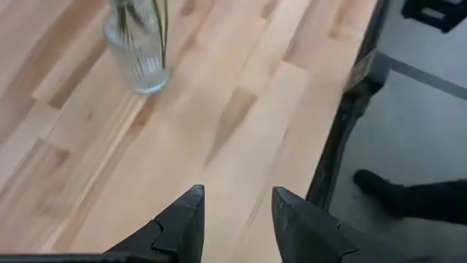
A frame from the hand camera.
1. Looking down the gripper's axis, how far ahead of the tips is the vase?
197 millimetres
2. How far do the fingertips need to slide left or right to match up with the vase?
left 91 millimetres
